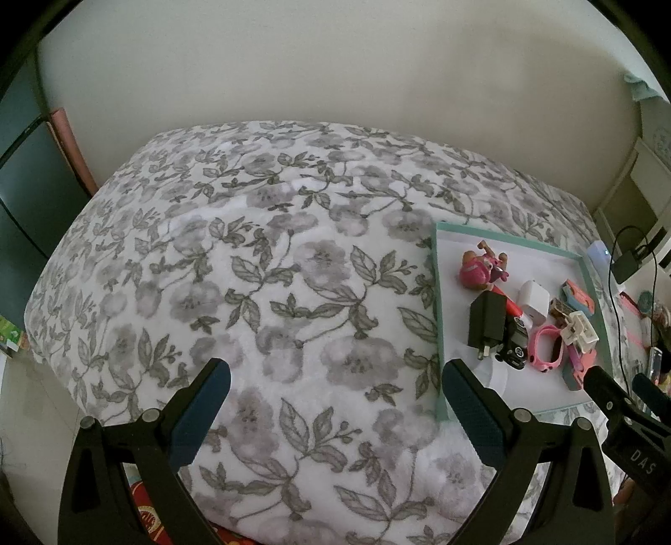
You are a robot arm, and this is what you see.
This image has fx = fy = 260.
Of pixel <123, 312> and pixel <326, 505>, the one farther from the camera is pixel <123, 312>.
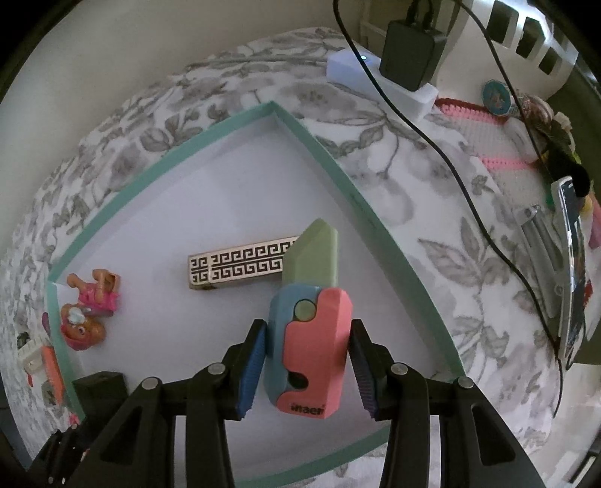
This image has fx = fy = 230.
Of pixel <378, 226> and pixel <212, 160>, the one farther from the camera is pixel <212, 160>.
